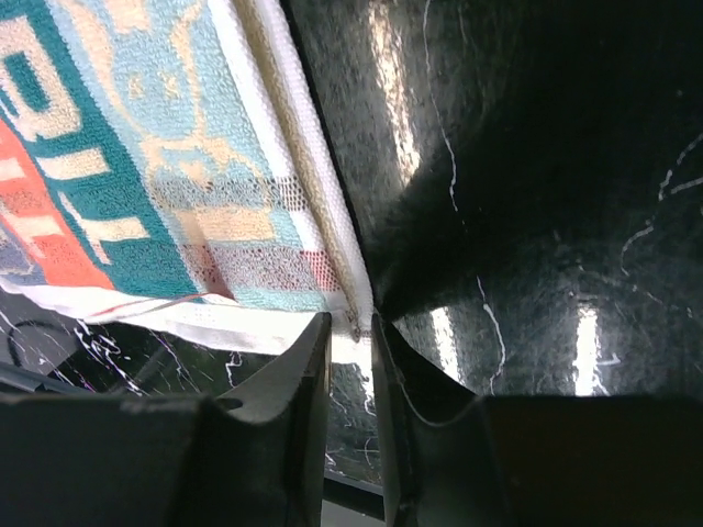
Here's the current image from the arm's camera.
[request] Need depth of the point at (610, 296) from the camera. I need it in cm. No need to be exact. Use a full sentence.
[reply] The point at (610, 296) is at a depth of 11 cm.
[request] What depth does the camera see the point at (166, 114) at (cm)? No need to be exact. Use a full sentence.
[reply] Relative to the camera, the point at (166, 114) sits at a depth of 13 cm.
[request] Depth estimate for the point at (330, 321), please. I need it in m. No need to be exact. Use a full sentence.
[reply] From the lens, the point at (330, 321) is about 0.15 m away.
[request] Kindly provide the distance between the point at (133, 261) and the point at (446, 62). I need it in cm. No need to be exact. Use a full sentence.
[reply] The vector from the point at (133, 261) to the point at (446, 62) has a length of 15 cm.
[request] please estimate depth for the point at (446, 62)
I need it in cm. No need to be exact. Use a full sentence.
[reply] The point at (446, 62) has a depth from the camera of 10 cm.
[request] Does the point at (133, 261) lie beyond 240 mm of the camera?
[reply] No
